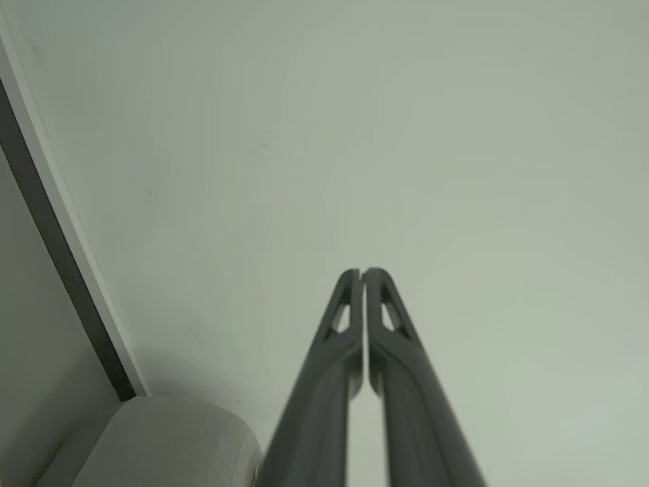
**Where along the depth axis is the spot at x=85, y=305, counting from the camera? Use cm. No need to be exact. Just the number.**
73

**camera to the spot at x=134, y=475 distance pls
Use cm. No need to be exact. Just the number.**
58

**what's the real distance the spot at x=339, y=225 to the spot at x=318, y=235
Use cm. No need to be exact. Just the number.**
4

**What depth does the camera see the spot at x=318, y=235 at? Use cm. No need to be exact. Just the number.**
62

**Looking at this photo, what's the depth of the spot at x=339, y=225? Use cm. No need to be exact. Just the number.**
61

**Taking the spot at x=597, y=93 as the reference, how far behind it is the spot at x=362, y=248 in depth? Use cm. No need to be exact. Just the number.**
15

